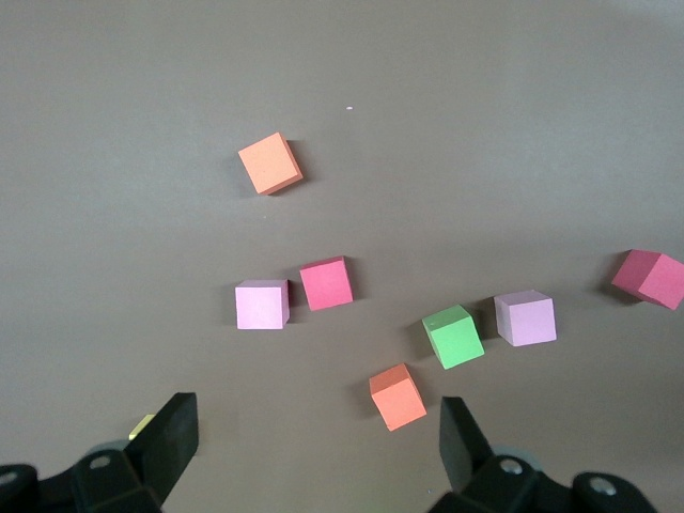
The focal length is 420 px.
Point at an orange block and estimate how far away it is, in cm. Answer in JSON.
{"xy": [271, 166], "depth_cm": 53.8}
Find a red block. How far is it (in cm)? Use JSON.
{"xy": [649, 275], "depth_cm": 55.8}
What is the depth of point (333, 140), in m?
0.594
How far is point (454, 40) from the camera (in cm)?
57.5
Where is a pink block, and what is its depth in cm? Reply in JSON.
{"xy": [326, 280], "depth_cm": 56.2}
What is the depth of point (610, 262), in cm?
61.8
